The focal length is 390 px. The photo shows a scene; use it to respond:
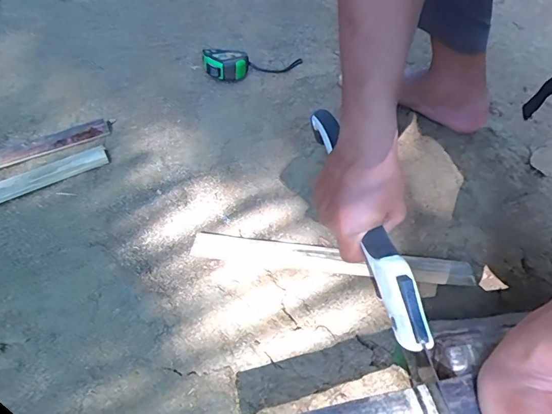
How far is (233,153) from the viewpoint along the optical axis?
24.65 inches

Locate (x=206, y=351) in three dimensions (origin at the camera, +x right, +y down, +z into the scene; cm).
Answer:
(-7.8, 16.2, 44.0)

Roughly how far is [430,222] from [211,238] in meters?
0.309

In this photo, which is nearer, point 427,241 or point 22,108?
point 427,241

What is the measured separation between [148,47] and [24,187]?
41.5 centimetres

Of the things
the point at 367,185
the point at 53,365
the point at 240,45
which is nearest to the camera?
the point at 367,185

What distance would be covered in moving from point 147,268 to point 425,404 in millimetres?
346

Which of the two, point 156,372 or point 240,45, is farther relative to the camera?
point 240,45

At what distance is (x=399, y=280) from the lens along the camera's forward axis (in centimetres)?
33.4

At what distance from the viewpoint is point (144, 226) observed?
0.541 metres

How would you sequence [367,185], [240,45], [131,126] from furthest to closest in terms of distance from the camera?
[240,45] > [131,126] > [367,185]

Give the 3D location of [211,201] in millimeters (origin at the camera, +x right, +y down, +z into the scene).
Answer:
(-96, -8, 577)

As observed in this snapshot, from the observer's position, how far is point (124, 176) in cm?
58.2

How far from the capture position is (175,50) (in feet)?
2.610

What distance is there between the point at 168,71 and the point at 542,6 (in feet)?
3.263

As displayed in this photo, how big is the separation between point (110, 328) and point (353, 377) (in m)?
0.281

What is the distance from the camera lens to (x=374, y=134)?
36.8 cm

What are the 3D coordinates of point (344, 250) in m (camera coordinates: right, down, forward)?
(0.070, 0.045, 0.409)

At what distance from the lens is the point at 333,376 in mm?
436

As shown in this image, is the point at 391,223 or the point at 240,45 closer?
the point at 391,223

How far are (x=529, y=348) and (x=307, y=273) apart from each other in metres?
0.255

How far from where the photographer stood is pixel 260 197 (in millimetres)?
577

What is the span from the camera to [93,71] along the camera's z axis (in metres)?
0.751
